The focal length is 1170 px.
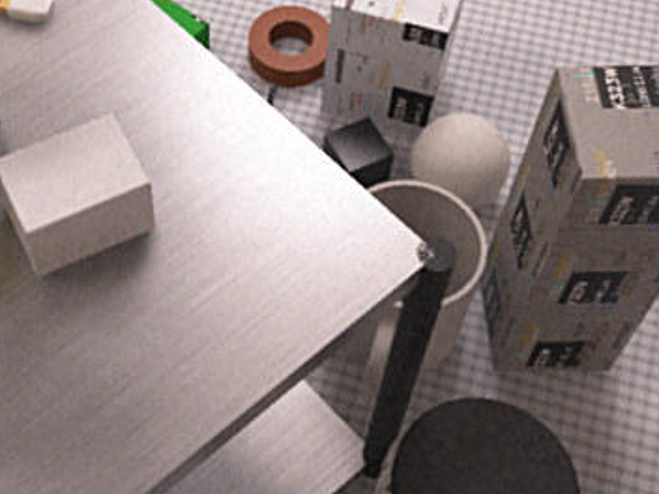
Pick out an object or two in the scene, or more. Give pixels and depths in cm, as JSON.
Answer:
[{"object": "block", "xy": [75, 193], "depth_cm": 44.3}, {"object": "ball", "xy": [463, 158], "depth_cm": 73.8}, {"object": "box", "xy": [392, 34], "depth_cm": 73.1}]

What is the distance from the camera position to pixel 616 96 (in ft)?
1.885

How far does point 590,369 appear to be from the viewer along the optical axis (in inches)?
28.95

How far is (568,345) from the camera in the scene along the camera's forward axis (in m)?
0.704

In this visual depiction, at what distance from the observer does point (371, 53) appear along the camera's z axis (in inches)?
29.57

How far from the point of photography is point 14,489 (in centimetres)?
41.9
